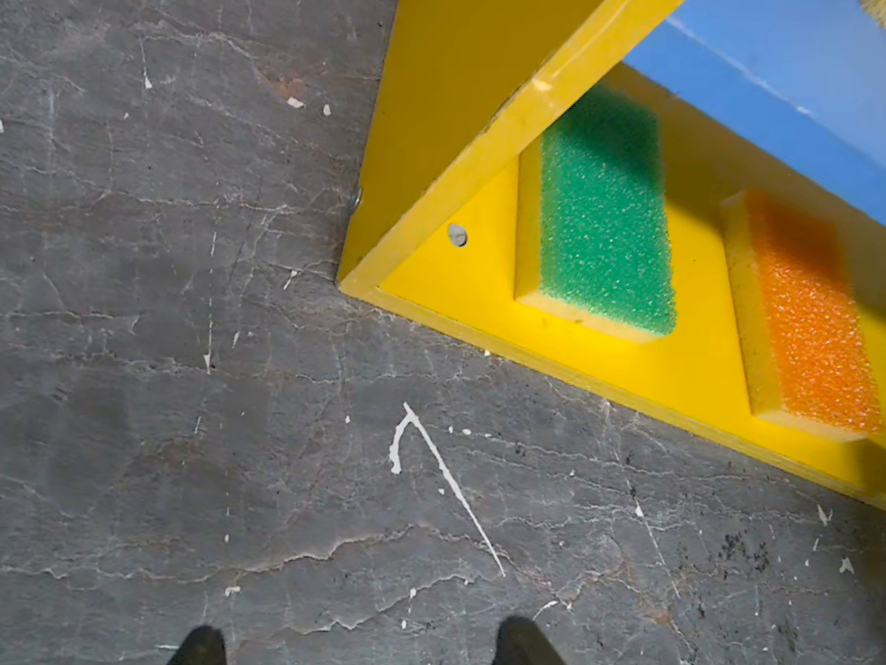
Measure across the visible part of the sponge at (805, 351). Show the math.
Real span: about 11.3 cm
Opposite edges: (781, 203), (819, 435)
Span in the image = sqrt((819 - 781)^2 + (435 - 203)^2) = 235 px
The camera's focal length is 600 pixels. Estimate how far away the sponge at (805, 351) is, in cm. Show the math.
Distance from the camera = focal length * real span / span in the image = 600 * 11.3 / 235 = 28.9 cm
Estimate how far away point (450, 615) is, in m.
0.213
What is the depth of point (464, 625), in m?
0.214
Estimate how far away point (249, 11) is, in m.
0.260
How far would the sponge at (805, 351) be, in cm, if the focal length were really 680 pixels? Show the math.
Distance from the camera = focal length * real span / span in the image = 680 * 11.3 / 235 = 32.7 cm
